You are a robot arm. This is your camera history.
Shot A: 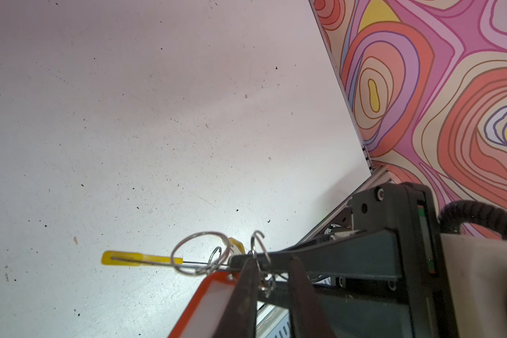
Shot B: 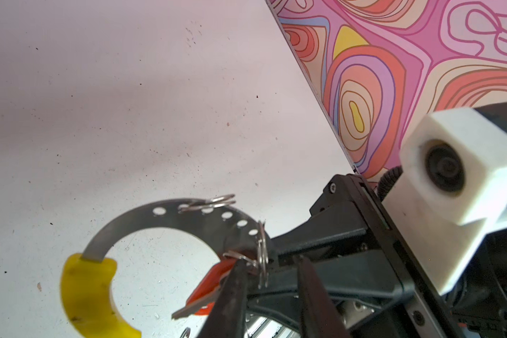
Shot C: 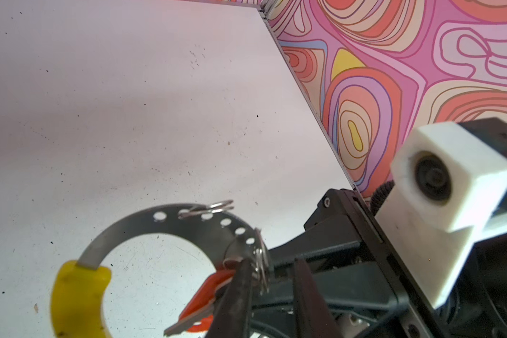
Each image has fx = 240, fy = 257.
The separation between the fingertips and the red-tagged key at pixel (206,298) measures 1.3 inches.
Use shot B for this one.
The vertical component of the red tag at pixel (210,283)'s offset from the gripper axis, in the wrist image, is 0.6 inches down.
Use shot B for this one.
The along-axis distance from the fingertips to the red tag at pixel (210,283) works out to 0.3 inches.
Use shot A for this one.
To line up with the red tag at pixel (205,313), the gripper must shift left.
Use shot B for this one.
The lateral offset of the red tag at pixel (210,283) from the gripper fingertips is 1.0 inches left.
